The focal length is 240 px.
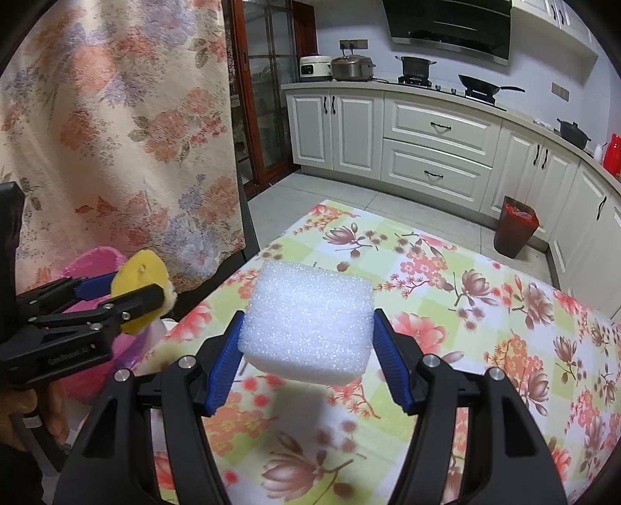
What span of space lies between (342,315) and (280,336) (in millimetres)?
30

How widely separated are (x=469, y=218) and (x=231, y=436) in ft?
5.553

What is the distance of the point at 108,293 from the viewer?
15.6cm

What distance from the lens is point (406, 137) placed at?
4.156 ft

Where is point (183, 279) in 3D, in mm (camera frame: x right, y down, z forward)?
(-286, 54, 492)

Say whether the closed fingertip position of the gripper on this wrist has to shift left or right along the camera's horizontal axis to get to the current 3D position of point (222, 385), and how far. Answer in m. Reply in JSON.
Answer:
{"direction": "left", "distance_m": 0.032}

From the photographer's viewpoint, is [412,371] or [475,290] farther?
[475,290]

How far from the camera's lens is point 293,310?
109 millimetres

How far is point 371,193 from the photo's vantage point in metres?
1.651

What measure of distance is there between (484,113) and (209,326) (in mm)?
1520

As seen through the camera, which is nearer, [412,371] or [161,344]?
[412,371]

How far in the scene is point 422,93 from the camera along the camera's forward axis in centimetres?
101.4

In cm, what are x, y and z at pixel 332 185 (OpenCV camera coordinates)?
(17.9, -54.4, 178.9)

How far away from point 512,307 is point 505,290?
31mm

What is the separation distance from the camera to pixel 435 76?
1197 mm

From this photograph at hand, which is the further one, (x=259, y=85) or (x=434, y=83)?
(x=259, y=85)

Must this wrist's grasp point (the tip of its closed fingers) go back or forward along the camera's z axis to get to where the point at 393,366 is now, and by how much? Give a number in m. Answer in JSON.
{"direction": "back", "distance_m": 0.053}

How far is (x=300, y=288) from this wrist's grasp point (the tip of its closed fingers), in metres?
0.025

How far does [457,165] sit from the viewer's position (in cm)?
117.2

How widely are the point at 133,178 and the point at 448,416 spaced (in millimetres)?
487

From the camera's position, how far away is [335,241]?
0.365 meters

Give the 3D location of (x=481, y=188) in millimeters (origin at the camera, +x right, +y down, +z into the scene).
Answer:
(1061, -410, 1151)

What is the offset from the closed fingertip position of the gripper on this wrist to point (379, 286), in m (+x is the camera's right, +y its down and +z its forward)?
(0.088, 0.003, 0.164)

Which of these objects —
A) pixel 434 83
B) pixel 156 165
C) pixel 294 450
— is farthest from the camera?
pixel 434 83

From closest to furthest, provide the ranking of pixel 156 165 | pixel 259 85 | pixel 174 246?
1. pixel 156 165
2. pixel 174 246
3. pixel 259 85

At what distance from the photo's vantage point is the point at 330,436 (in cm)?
16.9

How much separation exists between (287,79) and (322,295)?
2.217 m
